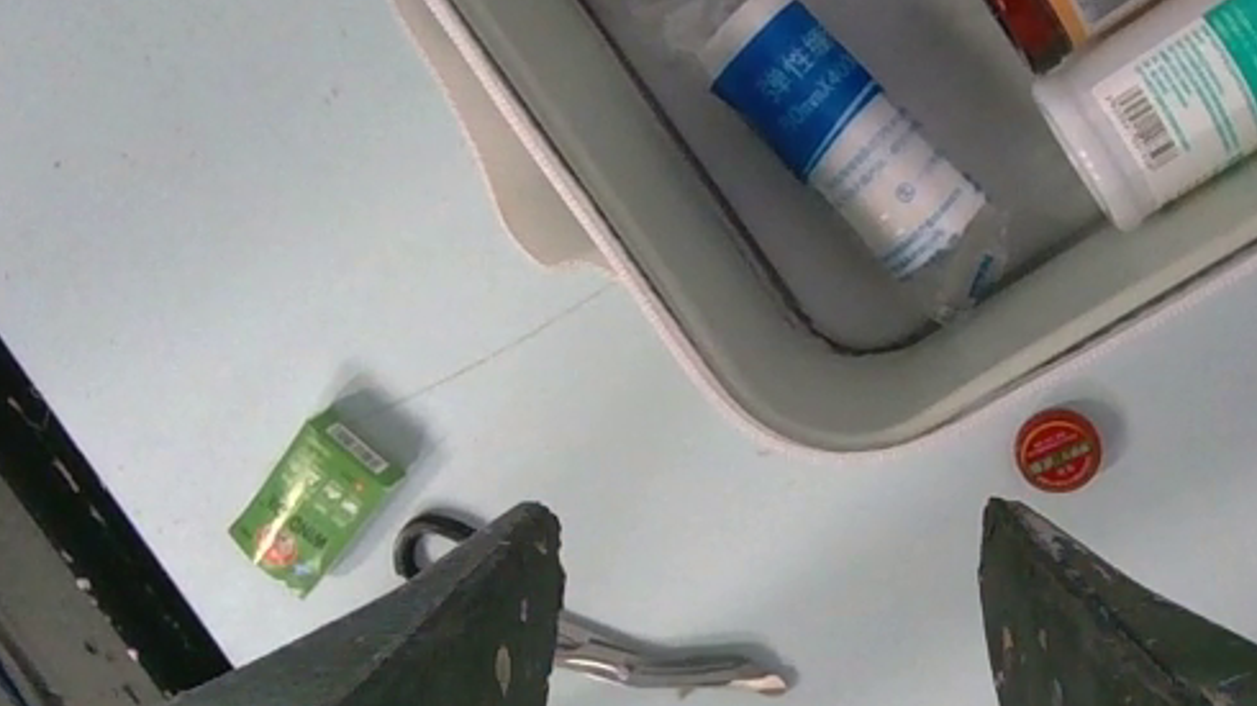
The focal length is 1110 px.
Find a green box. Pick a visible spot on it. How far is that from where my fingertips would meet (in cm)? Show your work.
Where the fingertips would meet: pixel (768, 522), depth ≈ 14.9 cm
Green box: pixel (329, 486), depth ≈ 37.1 cm
Forward = object depth - fingertip depth = 37.1 - 14.9 = 22.2 cm
Right of the fingertips ≈ -14.9 cm
Down from the fingertips ≈ 1.4 cm
Straight-line distance = √(forward² + right² + down²) = √(22.2² + (-14.9)² + 1.4²) = 26.8 cm
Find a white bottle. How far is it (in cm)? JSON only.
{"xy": [1222, 70], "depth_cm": 25.9}
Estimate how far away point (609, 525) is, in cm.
37.9
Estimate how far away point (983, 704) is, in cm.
37.9
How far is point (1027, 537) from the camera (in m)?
0.124
